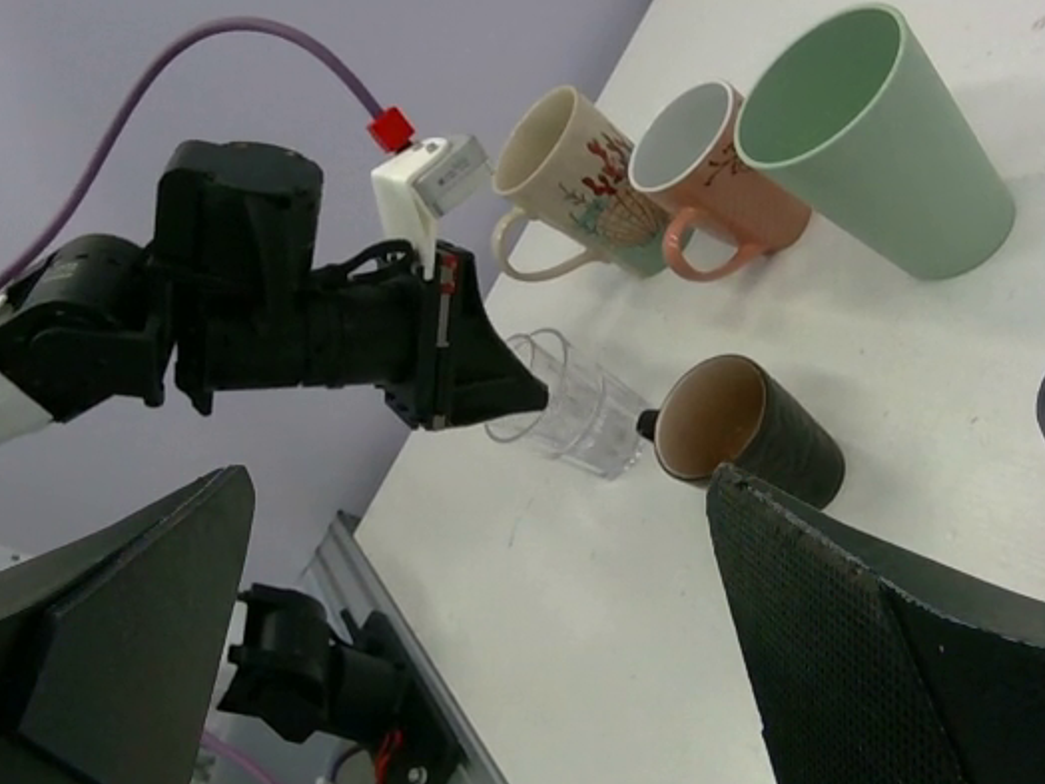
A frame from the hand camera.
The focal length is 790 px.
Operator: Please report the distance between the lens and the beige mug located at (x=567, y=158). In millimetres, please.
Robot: 534 mm
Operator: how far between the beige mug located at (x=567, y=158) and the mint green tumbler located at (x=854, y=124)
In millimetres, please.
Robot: 237 mm
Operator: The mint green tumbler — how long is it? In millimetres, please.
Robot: 141 mm
